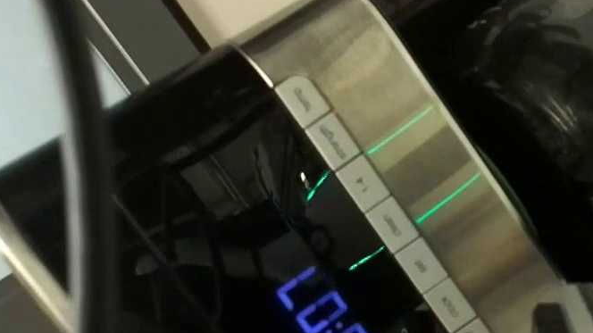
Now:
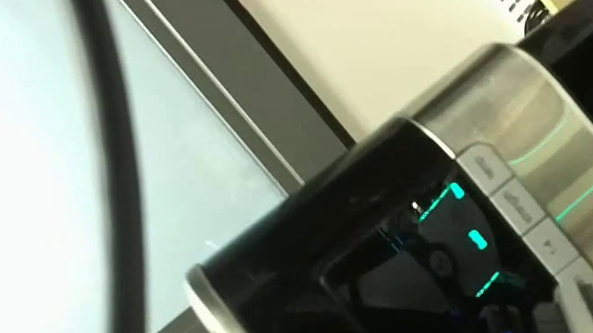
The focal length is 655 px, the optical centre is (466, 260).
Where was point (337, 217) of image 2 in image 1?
[144, 135]
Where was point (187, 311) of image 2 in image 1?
hidden
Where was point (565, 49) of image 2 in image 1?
[422, 5]
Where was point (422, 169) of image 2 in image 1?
[242, 95]
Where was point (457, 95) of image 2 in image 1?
[288, 27]
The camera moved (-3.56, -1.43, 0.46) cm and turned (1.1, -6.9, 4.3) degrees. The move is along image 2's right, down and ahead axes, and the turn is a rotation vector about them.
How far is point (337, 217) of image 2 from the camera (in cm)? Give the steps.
In image 1: (144, 135)
Lens distortion: small
Corrected for the turn = (144, 135) rotated by (-1.1, 6.9, -4.3) degrees = (230, 174)
Shift in x = 230 - 337 = -107 px
Pixels from centre = 230 - 466 = -236 px
Depth = (focal length * move right - pixels from centre * move ahead) / shift = (655 * (-3.56) - (-236) * 0.46) / (-107) = (-2331.8 - (-108.56)) / (-107) = -2223.24 / (-107) = 20.8 cm
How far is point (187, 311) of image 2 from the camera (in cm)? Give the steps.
In image 1: hidden, so can't triangulate
Depth by eye ≈ 56.0 cm
